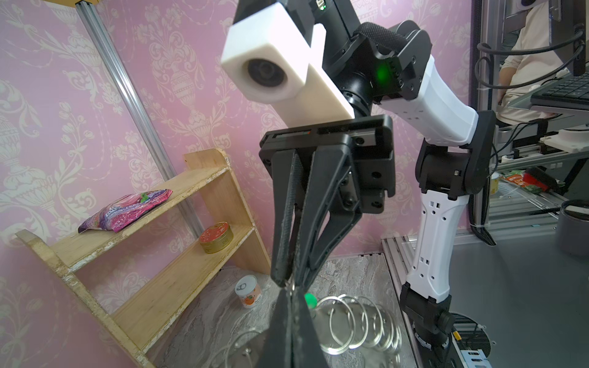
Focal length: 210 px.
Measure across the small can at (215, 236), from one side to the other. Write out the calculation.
Real size ≈ 8.7 cm
Opposite edges: (210, 226), (222, 249)
Size in pixels = √((222 - 210)² + (249 - 226)²) = 26 px
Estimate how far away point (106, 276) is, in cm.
56.6
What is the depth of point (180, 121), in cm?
72.0
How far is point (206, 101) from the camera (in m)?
0.676
